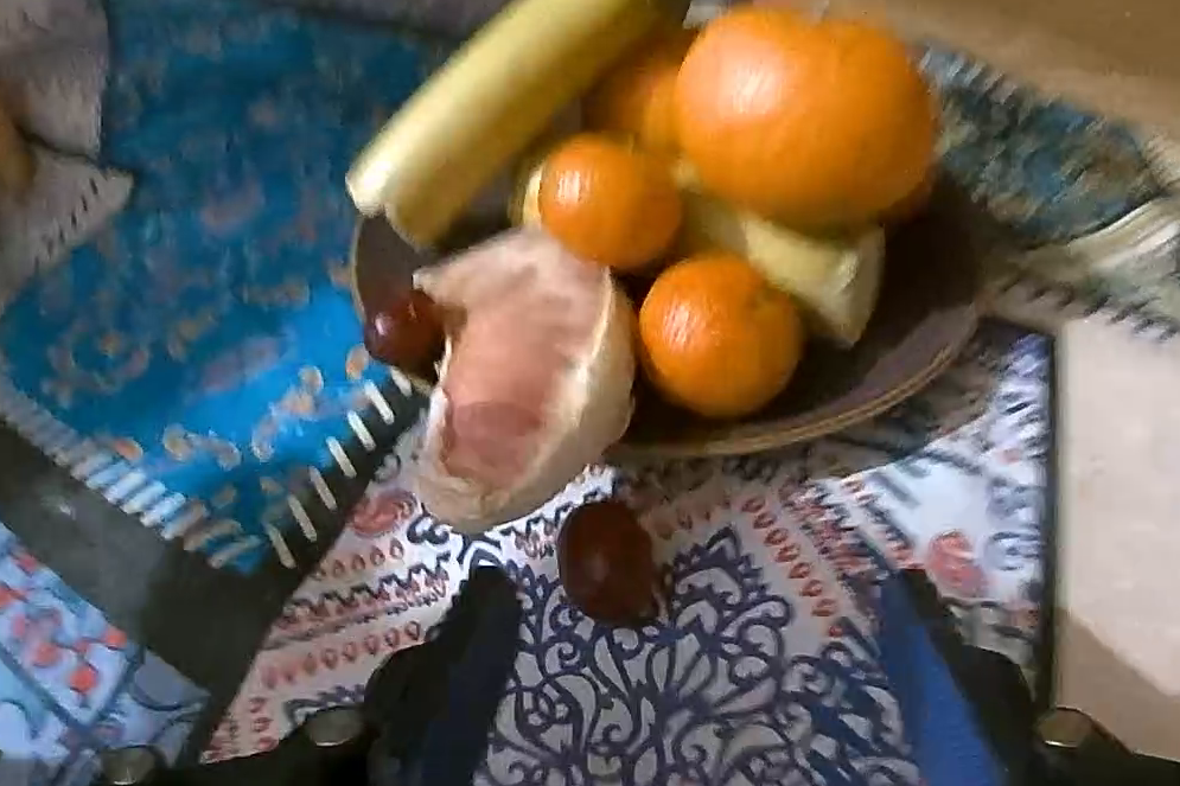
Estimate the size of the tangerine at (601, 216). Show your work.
Actual size ≈ 2.8 cm
Opposite edges: (583, 258), (631, 147)
Apparent size = √((631 − 583)² + (258 − 147)²) = 121 px
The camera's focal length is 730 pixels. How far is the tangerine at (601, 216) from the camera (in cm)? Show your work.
Distance = focal length × actual size / apparent size = 730 × 2.8 / 121 = 16.9 cm
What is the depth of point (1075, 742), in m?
0.070
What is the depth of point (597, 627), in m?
0.149
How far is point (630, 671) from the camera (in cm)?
14.1
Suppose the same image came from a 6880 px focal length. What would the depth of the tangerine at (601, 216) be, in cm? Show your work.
Distance = focal length × actual size / apparent size = 6880 × 2.8 / 121 = 159.2 cm
